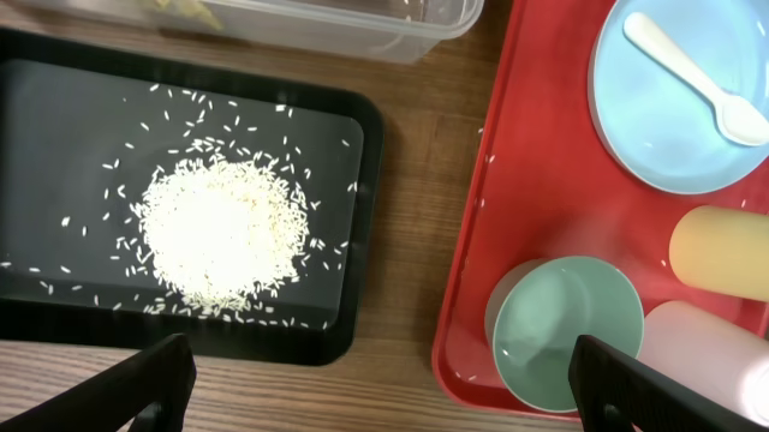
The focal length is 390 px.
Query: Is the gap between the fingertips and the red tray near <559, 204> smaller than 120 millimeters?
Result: No.
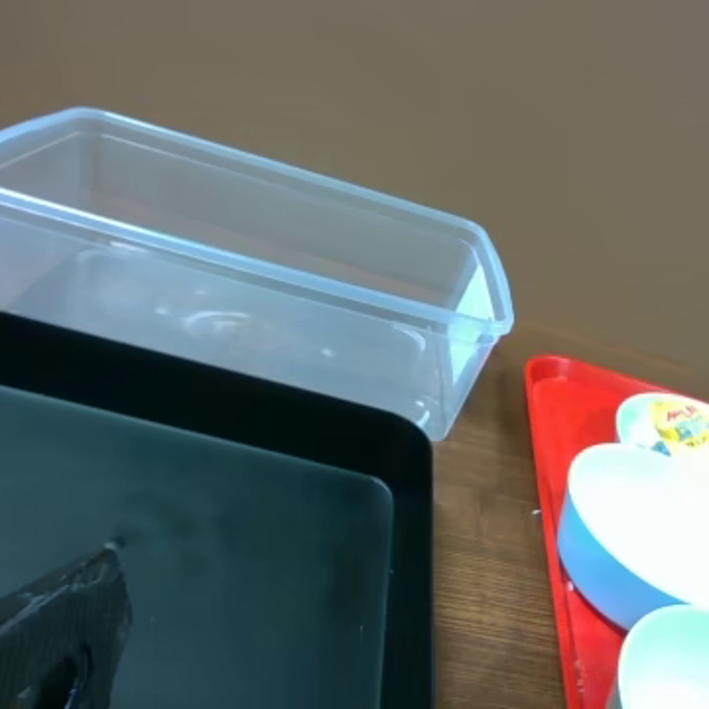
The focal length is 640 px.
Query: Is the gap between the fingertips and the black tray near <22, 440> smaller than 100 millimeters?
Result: No.
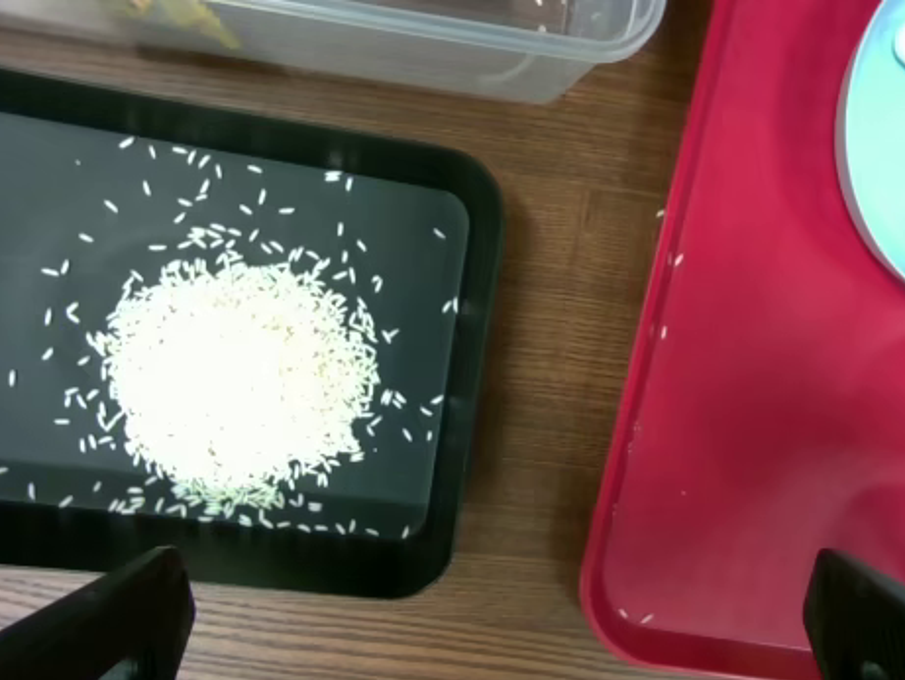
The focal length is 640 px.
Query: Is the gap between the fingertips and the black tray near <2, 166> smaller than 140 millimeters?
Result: No.
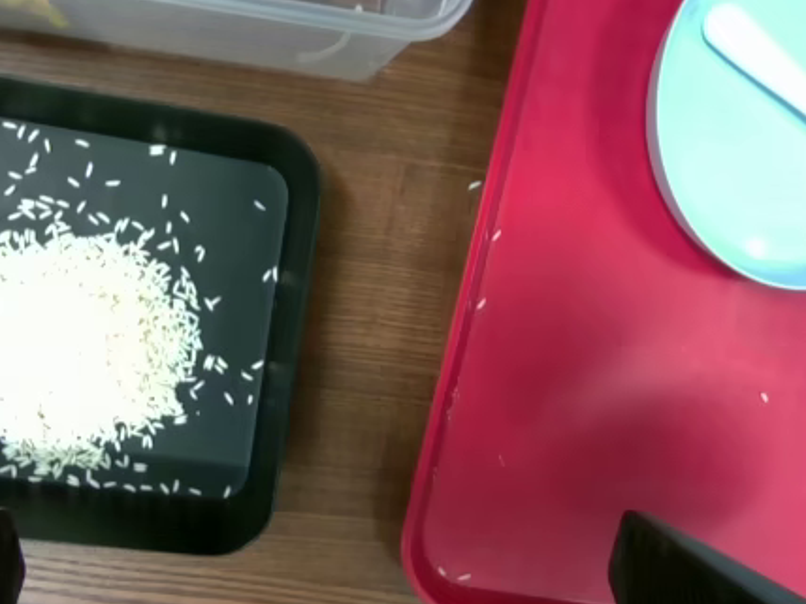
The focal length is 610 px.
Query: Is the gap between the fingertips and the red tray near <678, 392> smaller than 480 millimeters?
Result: Yes.
